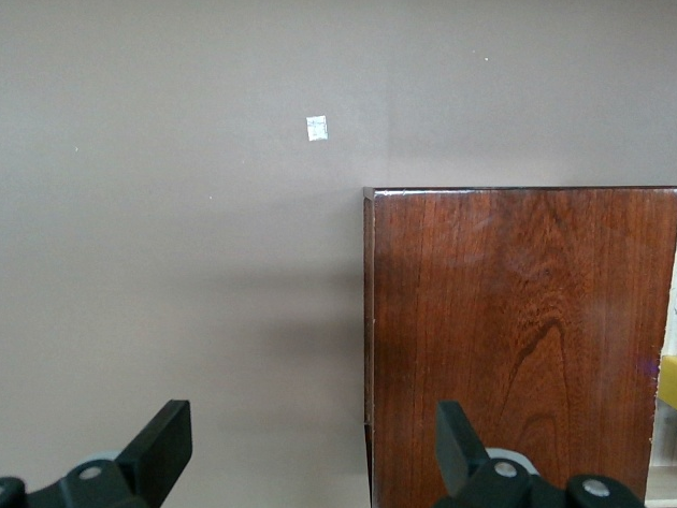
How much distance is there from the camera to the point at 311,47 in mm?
519

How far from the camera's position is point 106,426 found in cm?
60.1

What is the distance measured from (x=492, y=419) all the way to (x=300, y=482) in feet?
1.204

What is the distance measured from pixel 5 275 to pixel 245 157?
1.210 feet

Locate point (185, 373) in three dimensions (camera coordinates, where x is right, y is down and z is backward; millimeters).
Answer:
(-217, 169, -587)

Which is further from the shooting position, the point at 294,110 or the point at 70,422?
the point at 70,422

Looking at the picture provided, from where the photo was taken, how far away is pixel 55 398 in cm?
59.3

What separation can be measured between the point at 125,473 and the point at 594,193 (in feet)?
1.215

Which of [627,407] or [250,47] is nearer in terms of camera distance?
[627,407]

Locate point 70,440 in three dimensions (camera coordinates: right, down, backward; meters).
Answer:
(-0.393, 0.274, -0.604)

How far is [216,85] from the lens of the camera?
52.6 cm

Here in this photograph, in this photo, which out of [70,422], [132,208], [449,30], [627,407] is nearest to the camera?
[627,407]

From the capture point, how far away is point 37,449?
1.987 feet

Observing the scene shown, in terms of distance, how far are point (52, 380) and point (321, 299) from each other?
40.5 cm

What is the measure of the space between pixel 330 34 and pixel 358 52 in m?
0.040

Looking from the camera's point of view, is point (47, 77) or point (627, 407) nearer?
point (627, 407)

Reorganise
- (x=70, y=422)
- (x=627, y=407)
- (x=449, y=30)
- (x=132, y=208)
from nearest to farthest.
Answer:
(x=627, y=407)
(x=449, y=30)
(x=132, y=208)
(x=70, y=422)

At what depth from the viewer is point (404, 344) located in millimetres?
361

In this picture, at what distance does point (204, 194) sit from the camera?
1.799 feet

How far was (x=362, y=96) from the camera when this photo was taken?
20.80 inches

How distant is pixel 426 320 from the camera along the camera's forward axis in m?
0.357

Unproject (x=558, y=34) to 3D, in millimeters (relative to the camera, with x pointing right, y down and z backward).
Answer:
(275, -274, -517)

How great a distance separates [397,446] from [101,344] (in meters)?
0.440
